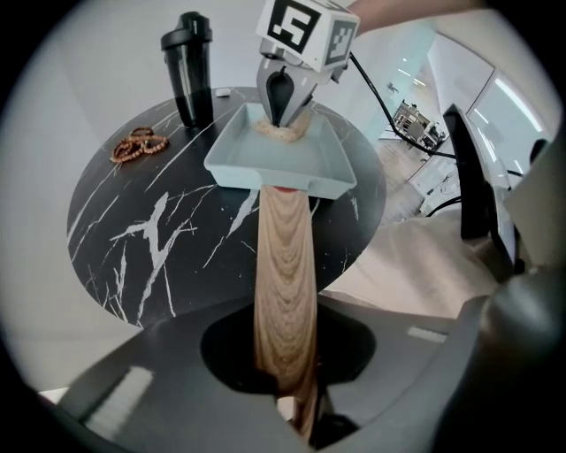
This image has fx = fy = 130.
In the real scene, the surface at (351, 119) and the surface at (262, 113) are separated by sixty-two inches, point to point.
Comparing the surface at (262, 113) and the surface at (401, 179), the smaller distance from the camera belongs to the surface at (262, 113).
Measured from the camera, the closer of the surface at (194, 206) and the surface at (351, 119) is the surface at (194, 206).
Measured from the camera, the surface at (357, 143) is ten inches away.
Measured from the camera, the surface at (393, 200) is forty-nine inches away.
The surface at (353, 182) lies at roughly five inches from the camera.
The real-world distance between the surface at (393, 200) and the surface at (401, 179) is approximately twenty-six inches.
